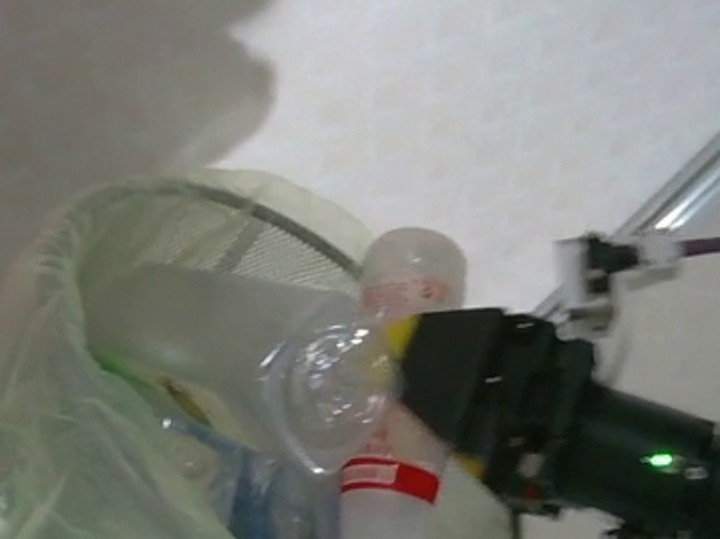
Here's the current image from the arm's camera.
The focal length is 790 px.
Operator: How far is pixel (443,515) from me, looking through this camera, in metres?
Robot: 0.394 m.
Operator: Seen from the camera, which is farther off, the bin at pixel (21,395) or pixel (252,103)?
Robot: Pixel (252,103).
Operator: Tell me the distance from the viewpoint to pixel (145,39). Give it in metres.
Robot: 0.535 m.
Operator: Please report the distance between the lens and pixel (240,401). Give it in metres.
Robot: 0.351 m.
